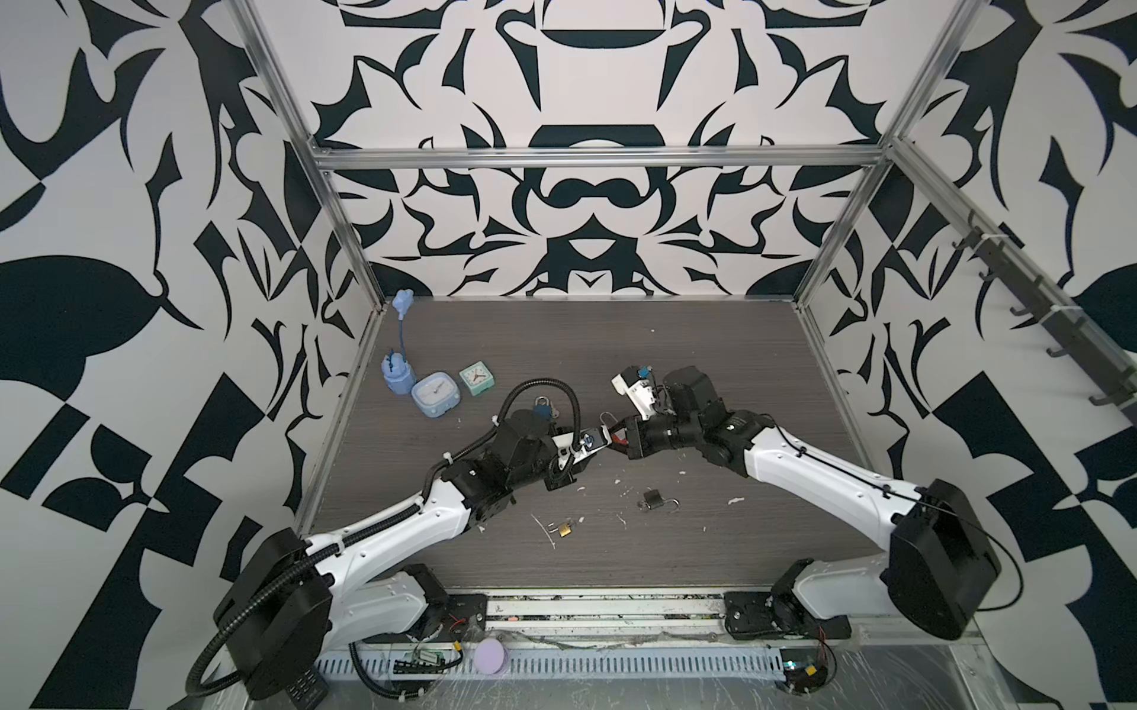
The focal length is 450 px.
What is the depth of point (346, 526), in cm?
47.6
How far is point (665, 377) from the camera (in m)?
0.68
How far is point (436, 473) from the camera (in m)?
0.59
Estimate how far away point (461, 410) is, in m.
1.01
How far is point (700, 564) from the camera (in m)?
0.82
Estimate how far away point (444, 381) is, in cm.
103.4
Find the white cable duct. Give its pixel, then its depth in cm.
(340, 665), 71.2 cm
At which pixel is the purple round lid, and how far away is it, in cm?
(488, 652), 64.5 cm
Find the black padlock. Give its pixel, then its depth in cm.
(653, 499), 88.5 cm
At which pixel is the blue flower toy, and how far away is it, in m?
(399, 377), 0.999 m
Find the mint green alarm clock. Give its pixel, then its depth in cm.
(477, 376), 104.9 cm
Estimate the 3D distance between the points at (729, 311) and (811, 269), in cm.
23.4
